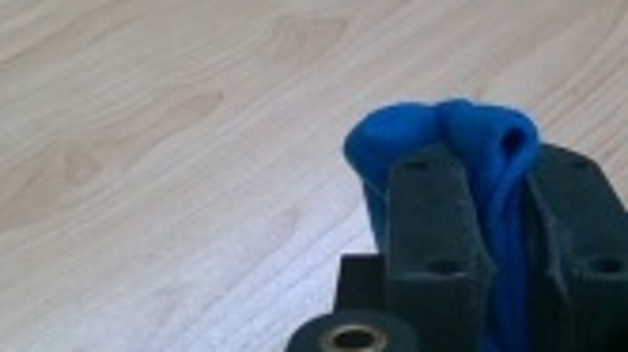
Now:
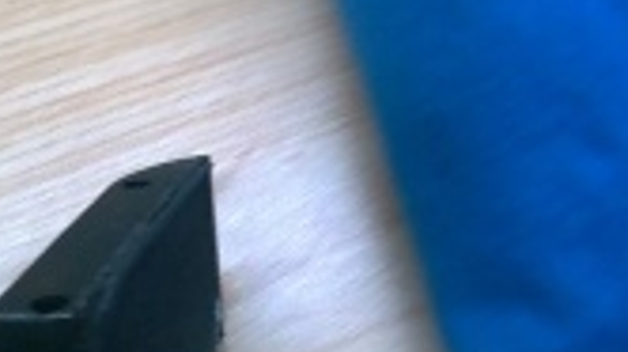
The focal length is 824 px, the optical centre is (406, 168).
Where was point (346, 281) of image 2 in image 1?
out of view
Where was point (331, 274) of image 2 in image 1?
out of view
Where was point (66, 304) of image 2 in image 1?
on the gripper
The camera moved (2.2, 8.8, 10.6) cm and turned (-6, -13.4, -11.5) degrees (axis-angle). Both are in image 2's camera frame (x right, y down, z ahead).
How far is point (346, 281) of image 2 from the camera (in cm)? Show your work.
In image 1: out of view, so can't triangulate
Depth by eye ≈ 11.1 cm
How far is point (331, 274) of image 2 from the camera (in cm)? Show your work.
In image 1: out of view, so can't triangulate
Depth by eye ≈ 11.1 cm
